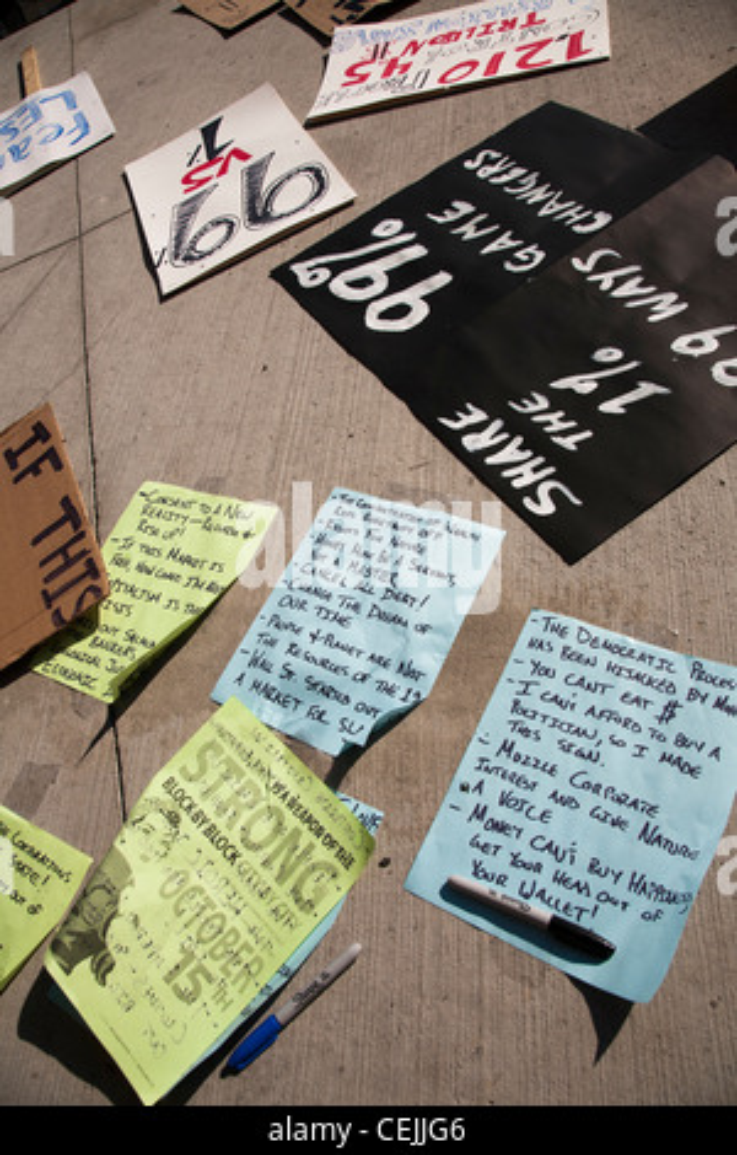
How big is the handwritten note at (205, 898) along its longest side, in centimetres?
27.1
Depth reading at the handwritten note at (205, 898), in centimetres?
95.3
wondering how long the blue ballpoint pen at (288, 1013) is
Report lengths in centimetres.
13.6
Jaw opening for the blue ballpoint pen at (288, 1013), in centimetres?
1.2
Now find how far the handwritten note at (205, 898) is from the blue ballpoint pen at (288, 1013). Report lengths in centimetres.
10.9
